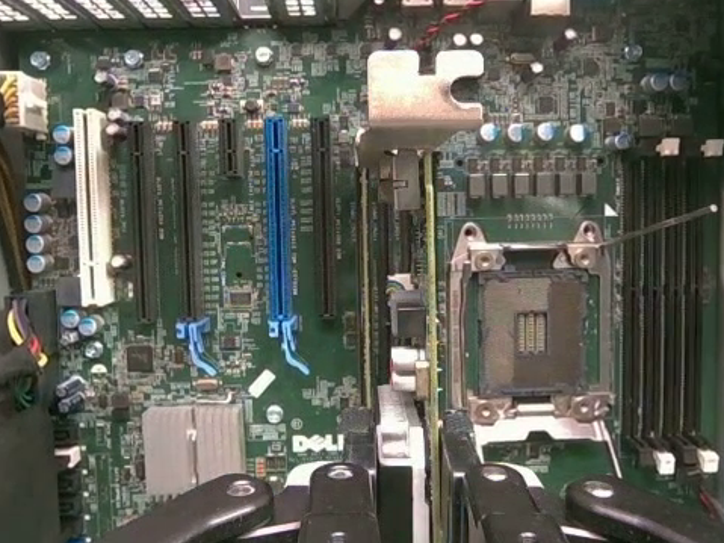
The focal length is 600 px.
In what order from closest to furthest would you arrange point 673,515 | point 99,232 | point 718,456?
point 673,515 → point 99,232 → point 718,456

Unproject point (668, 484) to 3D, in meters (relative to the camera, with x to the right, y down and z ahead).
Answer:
(0.149, 0.103, 0.288)

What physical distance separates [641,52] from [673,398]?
0.164 metres

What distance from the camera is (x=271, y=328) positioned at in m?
0.265

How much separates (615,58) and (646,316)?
4.80 inches

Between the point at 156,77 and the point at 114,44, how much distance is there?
0.080 ft

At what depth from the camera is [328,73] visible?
26.8cm

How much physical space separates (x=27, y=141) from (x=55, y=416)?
126 mm

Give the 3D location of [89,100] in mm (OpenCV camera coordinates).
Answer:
(-123, -77, 266)

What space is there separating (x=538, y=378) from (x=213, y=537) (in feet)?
0.704

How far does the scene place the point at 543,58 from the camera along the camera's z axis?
270 mm

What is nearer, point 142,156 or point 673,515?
point 673,515

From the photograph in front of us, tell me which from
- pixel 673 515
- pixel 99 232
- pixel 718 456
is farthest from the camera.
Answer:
pixel 718 456

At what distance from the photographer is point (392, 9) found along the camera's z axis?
262 mm

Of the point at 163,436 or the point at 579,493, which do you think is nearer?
the point at 579,493

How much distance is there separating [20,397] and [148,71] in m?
0.149

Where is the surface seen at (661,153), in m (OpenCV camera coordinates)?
(0.132, -0.052, 0.257)

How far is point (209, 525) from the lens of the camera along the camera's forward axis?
9.3 cm

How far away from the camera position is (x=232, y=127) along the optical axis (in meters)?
0.260

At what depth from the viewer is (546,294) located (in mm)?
277

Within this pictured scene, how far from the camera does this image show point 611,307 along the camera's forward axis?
279 millimetres

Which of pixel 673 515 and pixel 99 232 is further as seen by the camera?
pixel 99 232

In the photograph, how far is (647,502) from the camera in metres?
0.100
